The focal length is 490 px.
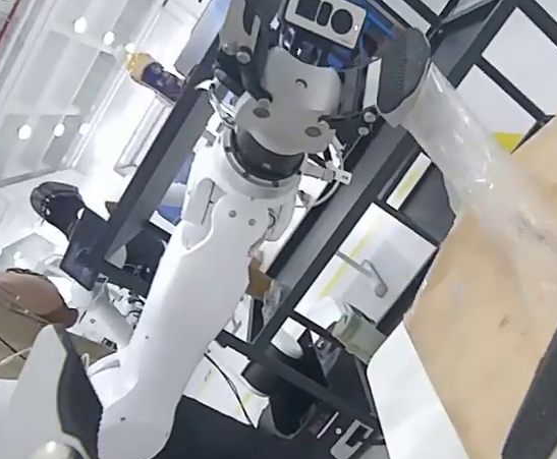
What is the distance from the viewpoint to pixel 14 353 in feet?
2.982

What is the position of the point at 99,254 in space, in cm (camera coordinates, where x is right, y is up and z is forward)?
(-29.1, -5.0, 82.5)

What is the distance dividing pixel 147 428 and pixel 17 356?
47.2cm

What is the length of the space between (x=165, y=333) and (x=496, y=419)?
0.351 metres

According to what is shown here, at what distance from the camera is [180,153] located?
3.161 ft

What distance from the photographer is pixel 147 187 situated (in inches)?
32.73

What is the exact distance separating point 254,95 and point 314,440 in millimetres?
1343

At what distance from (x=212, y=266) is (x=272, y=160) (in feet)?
0.440

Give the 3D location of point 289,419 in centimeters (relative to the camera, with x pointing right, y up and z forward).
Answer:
(2.5, -62.4, 153.5)

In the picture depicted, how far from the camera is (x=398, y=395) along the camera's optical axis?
2.120 ft

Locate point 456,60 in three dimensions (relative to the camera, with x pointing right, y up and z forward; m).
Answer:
(0.303, 0.287, 0.841)

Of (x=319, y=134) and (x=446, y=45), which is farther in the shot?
(x=446, y=45)

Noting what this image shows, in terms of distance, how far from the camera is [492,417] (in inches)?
9.85

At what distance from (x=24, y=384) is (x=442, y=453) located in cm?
51.4

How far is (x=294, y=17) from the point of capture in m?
0.397

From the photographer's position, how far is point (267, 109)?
1.157ft

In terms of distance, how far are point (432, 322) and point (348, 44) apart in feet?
0.760

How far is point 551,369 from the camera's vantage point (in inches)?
3.38

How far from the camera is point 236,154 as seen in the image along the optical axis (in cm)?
41.7
